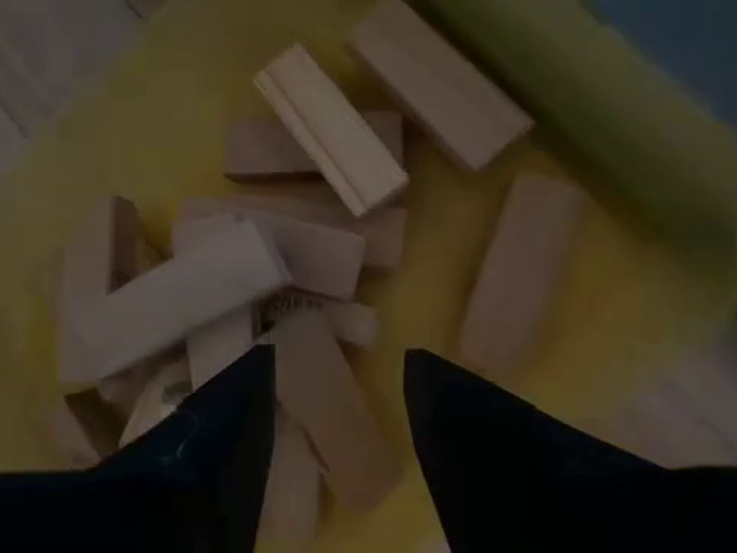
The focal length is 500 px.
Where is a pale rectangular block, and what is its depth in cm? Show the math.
Location: (519, 271)
Edge pixels: (484, 262), (555, 288)
Apparent size = sqrt((555 - 484)**2 + (288 - 262)**2) = 76 px
Actual size ~ 2.6 cm
Distance = focal length * actual size / apparent size = 500 * 2.6 / 76 = 17.1 cm
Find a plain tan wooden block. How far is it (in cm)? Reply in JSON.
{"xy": [462, 108], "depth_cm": 17.8}
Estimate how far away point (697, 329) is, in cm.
17.8
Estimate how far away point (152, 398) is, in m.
0.205
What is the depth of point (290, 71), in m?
0.193
